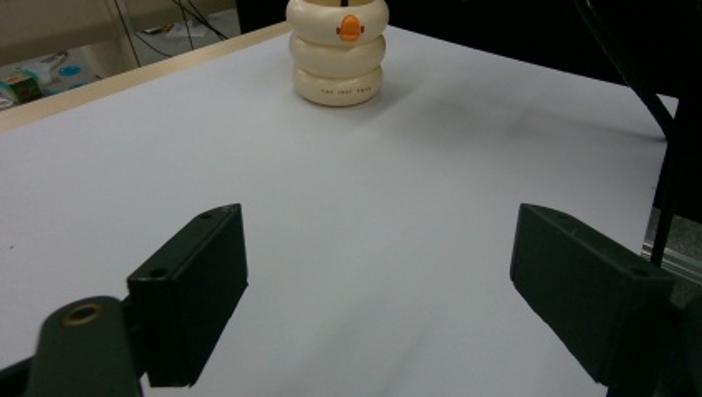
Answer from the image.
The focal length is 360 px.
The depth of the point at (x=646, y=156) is thirty-five centimetres.
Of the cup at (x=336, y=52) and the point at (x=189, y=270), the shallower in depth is the point at (x=189, y=270).
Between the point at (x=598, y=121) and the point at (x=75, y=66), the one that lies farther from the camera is the point at (x=75, y=66).
